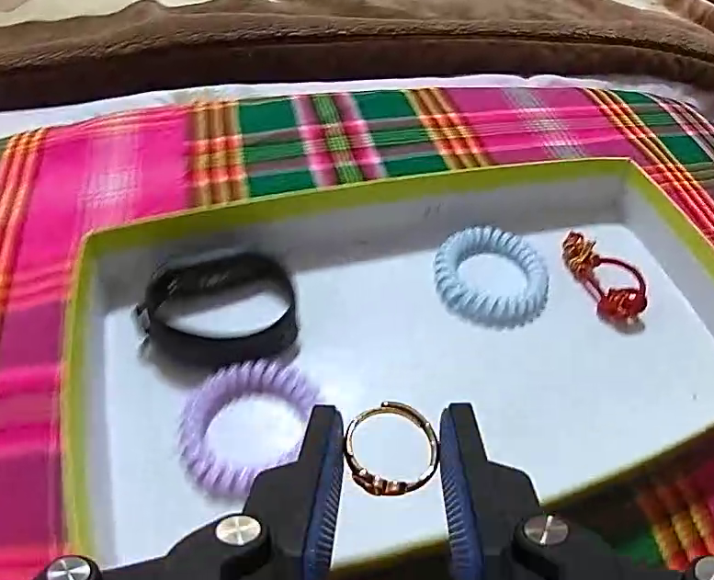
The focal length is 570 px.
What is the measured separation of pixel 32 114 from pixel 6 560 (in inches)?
15.51

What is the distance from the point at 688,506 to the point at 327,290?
0.575 ft

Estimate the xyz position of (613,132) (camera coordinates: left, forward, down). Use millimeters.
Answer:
(-176, 352, -108)

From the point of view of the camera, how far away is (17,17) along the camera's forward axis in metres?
0.560

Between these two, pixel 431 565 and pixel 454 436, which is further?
pixel 431 565

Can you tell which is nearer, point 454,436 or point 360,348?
point 454,436

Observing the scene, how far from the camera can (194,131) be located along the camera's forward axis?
320 millimetres

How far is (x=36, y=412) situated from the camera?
19.4cm

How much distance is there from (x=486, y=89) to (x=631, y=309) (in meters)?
0.210

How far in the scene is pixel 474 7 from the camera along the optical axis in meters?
0.618

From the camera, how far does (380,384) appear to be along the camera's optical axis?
21.3 cm

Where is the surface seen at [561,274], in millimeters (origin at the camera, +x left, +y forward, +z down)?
(-97, 258, -7)

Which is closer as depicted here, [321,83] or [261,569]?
[261,569]

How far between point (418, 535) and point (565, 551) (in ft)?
0.364

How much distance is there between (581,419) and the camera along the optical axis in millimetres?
205

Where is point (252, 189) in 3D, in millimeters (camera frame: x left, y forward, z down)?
(55, 289, -52)

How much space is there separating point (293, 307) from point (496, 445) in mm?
93

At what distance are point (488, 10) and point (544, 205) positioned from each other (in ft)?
1.458

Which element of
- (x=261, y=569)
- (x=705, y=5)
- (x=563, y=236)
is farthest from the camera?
(x=705, y=5)

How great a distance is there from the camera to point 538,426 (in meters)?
0.203

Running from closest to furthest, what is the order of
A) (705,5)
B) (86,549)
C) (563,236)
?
1. (86,549)
2. (563,236)
3. (705,5)

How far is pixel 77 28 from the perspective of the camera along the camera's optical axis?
0.543 m

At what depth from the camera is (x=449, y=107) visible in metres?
0.355
